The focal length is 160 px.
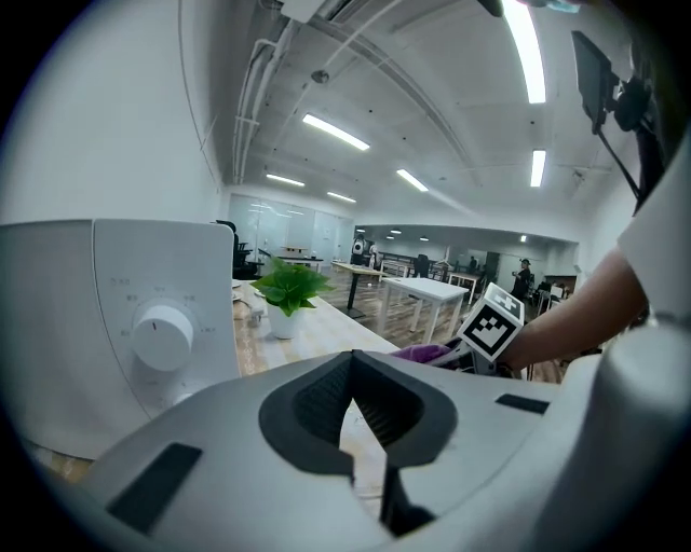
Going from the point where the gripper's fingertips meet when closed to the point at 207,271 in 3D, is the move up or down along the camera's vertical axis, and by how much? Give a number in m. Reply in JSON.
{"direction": "up", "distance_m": 0.054}

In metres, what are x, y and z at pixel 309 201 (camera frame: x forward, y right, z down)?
(5.403, -1.348, -2.511)

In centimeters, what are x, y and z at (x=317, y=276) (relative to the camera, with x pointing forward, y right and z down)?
(40.1, -7.4, 1.1)

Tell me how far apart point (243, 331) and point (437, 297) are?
1209mm

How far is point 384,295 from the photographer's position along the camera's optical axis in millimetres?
1571

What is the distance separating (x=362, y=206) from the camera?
19.287 feet

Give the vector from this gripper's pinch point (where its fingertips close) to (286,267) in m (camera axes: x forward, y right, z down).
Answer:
(0.260, -0.151, -0.063)

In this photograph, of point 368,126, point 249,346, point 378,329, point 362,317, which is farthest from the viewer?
point 368,126

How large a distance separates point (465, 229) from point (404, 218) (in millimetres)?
1937

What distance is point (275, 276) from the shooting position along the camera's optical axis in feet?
1.123

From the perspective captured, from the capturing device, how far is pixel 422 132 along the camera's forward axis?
2.518 metres

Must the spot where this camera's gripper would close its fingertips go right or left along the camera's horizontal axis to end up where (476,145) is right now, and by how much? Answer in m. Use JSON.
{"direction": "right", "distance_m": 2.491}

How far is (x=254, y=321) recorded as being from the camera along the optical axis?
0.444 metres

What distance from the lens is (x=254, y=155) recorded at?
393.2 cm

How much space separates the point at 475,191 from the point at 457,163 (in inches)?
42.52

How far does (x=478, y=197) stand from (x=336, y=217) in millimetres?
4635

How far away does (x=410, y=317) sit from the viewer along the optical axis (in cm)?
264.3

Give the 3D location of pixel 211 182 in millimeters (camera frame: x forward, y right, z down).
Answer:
(2486, -2765, -1817)

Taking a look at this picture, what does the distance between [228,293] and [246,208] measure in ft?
19.463

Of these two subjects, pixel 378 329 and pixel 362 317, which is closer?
pixel 378 329

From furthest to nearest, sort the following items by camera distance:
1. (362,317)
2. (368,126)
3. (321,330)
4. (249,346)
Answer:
1. (368,126)
2. (362,317)
3. (321,330)
4. (249,346)

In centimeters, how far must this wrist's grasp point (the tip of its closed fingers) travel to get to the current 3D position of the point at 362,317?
239.1

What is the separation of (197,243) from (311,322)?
0.467 metres

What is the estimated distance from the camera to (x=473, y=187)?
358.7cm

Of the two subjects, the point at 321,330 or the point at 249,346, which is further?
the point at 321,330

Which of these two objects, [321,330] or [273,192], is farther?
[273,192]

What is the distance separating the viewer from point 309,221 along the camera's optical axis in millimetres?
5554
